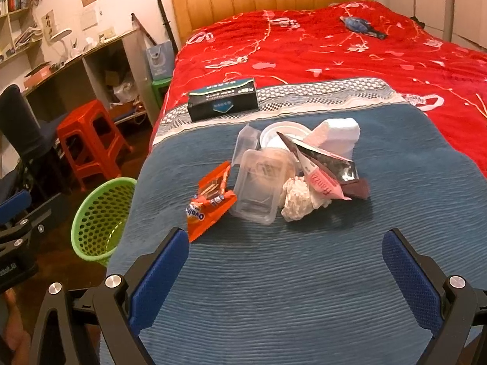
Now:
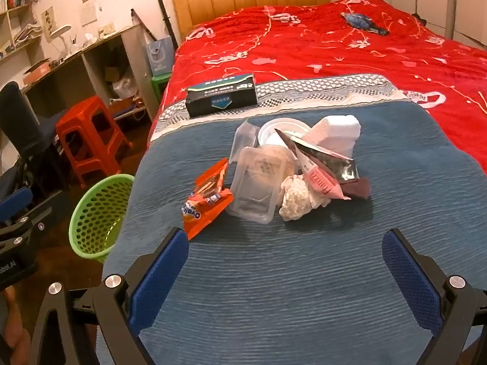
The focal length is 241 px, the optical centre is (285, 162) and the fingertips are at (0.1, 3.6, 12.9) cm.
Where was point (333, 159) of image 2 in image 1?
[333, 161]
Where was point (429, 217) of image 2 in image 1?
[427, 217]
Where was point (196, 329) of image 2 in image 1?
[199, 328]
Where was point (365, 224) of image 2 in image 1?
[365, 224]
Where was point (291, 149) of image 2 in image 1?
[292, 151]
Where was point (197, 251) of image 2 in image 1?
[201, 251]
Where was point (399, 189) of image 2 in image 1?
[397, 190]
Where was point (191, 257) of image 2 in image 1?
[194, 257]
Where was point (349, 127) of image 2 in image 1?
[348, 130]
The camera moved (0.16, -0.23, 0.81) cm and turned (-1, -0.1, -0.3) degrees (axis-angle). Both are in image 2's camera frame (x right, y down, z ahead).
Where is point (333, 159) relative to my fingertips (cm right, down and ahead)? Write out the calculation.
Match in image 1: (333, 161)
Lens distortion: small
Corrected for the turn = (333, 161) rotated by (1, 0.1, 0.3) degrees = (333, 157)
Disparity in y = 157 − 159 = -2 px, too small to triangulate
Depth ≈ 26.3 cm
Right of the camera = (x − centre x) × depth / focal length = (333 − 285) × 26.3 / 241 = 5.2 cm
Down from the camera = (y − centre y) × depth / focal length = (159 − 162) × 26.3 / 241 = -0.3 cm
From the fingertips = (right, down, depth) − fingertips = (5.2, -0.3, 26.3) − (0.1, 3.6, 12.9) = (5.1, -3.9, 13.4) cm
If I closed now, would that point be between the fingertips? no
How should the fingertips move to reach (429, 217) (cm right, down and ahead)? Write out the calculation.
Match in image 1: (427, 217)
Lens distortion: too large to triangulate
Depth ≈ 25.6 cm
Right of the camera ≈ 18.1 cm
Down from the camera ≈ 6.9 cm
From the fingertips = (right, down, depth) − fingertips = (18.1, 6.9, 25.6) − (0.1, 3.6, 12.9) = (18.0, 3.3, 12.7) cm
If I closed now, would that point be between the fingertips? no
